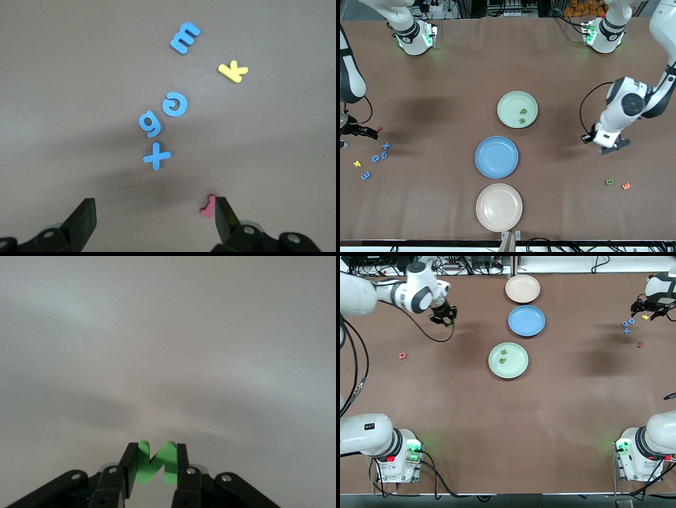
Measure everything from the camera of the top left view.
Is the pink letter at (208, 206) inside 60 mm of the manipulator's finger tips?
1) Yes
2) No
2
